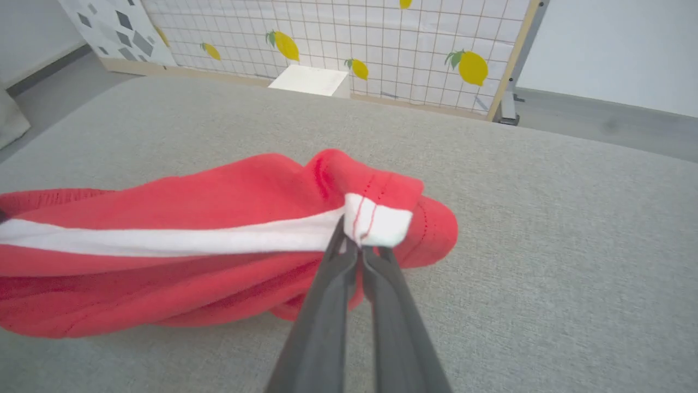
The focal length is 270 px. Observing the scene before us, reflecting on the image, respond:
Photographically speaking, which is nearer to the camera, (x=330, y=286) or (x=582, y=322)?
(x=330, y=286)

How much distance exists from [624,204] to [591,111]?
811 mm

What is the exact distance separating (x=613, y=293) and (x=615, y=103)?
91.2 cm

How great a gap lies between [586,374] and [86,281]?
0.312 meters

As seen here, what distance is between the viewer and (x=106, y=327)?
0.140 m

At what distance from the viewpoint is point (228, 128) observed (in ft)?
1.179

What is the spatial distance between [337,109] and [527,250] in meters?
0.282

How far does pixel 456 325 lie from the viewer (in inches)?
7.52

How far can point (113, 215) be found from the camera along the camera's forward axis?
0.491 ft

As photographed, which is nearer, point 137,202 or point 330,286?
point 330,286

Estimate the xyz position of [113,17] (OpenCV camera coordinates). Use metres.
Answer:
(-0.978, -0.738, 1.063)

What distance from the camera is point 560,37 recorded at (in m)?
0.701

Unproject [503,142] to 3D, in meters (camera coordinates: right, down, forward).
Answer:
(0.184, -0.062, 0.317)

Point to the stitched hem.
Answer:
(376, 224)

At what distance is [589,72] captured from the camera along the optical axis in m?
0.742

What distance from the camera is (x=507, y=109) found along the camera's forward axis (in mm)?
823

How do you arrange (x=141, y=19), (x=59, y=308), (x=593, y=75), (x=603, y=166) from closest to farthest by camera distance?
(x=59, y=308) → (x=603, y=166) → (x=593, y=75) → (x=141, y=19)

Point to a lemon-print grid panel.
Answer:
(381, 49)

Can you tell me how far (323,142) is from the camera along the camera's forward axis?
0.326 metres
